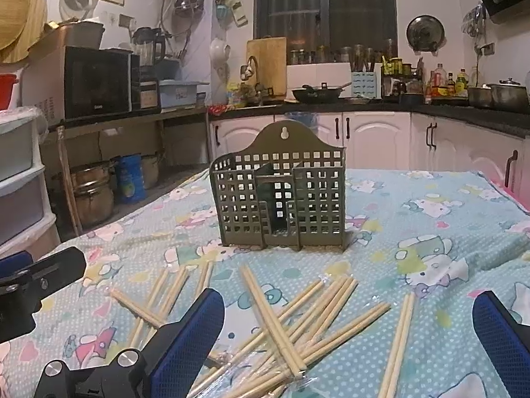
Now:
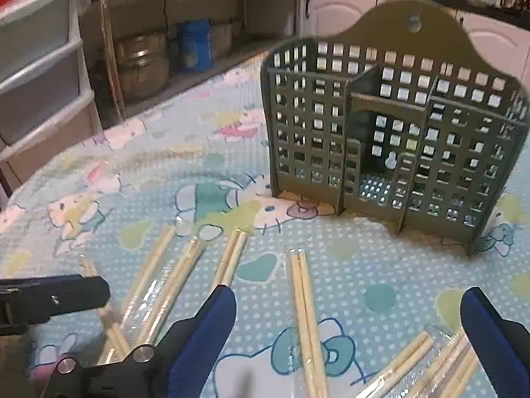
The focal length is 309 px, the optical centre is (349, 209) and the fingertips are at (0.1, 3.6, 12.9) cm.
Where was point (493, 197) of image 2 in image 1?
[342, 212]
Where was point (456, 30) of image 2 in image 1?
[308, 133]
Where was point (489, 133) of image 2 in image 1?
[338, 177]
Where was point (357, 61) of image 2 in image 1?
[258, 163]
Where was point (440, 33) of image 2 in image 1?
[300, 136]
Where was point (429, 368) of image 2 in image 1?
[325, 291]
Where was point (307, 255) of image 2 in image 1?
[249, 265]
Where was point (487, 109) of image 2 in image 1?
[333, 168]
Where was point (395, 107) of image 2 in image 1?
[282, 177]
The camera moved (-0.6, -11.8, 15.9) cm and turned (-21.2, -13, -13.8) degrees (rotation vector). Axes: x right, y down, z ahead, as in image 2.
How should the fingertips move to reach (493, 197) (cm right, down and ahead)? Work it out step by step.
In image 1: (342, 212)
Lens distortion: large, but it has little effect on this depth
With the camera's turn undone = (342, 212) rotated by (21.2, 13, 13.8) degrees = (429, 99)
Shift in y = 99 − 197 = -98 px
Pixels from centre = 99 − 209 = -110 px
Depth = (focal length × move down − pixels from centre × move ahead) ÷ shift = (309 × (-11.8) − (-110) × 15.9) ÷ (-98) = (-3646.2 − (-1749)) ÷ (-98) = -1897.2 ÷ (-98) = 19.4 cm
Right of the camera ≈ 9.8 cm
Down from the camera ≈ -0.8 cm
Offset = (right, down, depth) − fingertips = (9.8, -0.8, 19.4) − (0.1, 3.6, 12.9) = (9.7, -4.4, 6.5) cm
Between the fingers? no
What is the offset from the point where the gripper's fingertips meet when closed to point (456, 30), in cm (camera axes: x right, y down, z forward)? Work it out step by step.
In image 1: (308, 133)
Lens distortion: too large to triangulate
Depth by eye ≈ 19.4 cm
Right of the camera ≈ 8.1 cm
Down from the camera ≈ -13.4 cm
Offset = (right, down, depth) − fingertips = (8.1, -13.4, 19.4) − (0.1, 3.6, 12.9) = (8.0, -17.0, 6.5) cm
Between the fingers? no
